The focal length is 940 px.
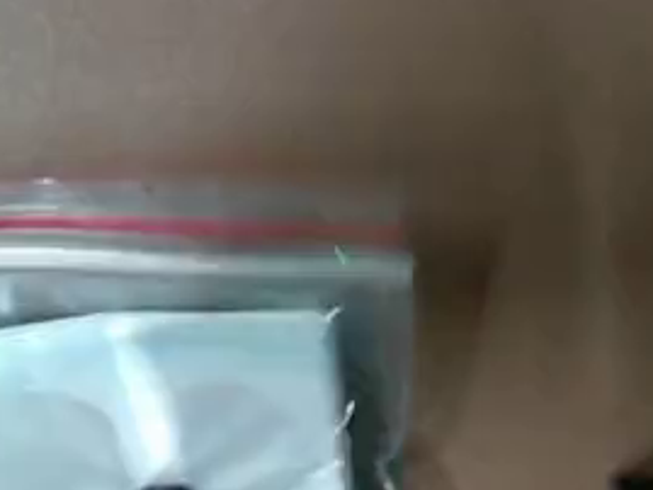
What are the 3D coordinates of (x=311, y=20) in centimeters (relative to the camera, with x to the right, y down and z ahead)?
(-0.2, -2.7, 11.3)

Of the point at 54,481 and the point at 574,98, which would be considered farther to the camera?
the point at 54,481

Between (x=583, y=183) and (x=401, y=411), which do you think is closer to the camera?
(x=583, y=183)

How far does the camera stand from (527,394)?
0.137 metres

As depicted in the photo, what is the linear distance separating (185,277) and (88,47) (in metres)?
0.034

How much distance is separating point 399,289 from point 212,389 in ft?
0.099

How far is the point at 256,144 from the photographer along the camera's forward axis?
0.122 metres

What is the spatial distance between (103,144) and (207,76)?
0.056 feet

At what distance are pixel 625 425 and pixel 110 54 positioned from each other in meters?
0.089

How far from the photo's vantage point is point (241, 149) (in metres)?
0.123

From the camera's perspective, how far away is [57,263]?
0.438ft

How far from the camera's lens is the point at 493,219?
0.405 feet

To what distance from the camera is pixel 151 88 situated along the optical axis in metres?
0.120

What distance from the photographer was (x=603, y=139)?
0.381ft

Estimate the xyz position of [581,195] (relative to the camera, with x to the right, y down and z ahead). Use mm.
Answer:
(33, -7, 120)

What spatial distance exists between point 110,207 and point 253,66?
0.028 meters

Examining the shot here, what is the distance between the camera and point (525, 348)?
133 millimetres

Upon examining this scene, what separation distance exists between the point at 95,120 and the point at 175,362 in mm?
36

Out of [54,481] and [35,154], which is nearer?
[35,154]

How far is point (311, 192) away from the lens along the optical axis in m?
0.125

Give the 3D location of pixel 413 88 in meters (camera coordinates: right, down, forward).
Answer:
(0.011, -0.020, 0.116)
